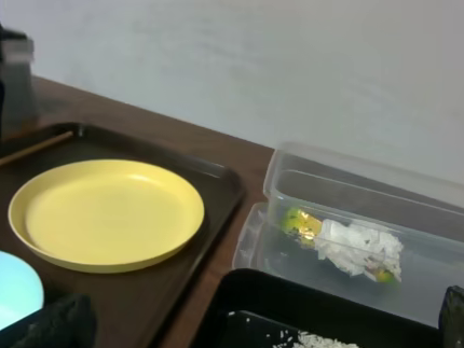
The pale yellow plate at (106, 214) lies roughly 32.2 cm from the fingertips.
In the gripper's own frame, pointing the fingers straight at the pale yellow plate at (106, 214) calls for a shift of 16.6 cm left and 10.5 cm down.
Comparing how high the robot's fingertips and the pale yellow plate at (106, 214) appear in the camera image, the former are lower.
